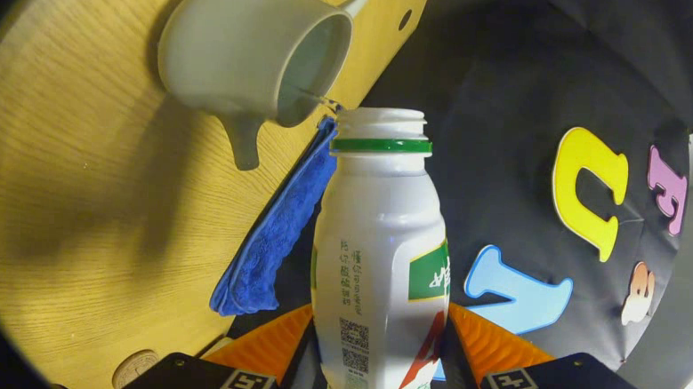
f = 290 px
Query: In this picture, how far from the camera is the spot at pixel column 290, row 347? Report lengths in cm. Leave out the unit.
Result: 9.3
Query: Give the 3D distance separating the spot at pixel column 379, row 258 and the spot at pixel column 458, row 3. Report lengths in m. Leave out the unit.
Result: 0.756
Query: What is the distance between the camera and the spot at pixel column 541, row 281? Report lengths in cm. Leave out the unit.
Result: 46.5
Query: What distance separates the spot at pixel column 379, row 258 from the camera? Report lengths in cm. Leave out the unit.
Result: 8.1
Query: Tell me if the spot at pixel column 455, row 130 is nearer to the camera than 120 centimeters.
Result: Yes.
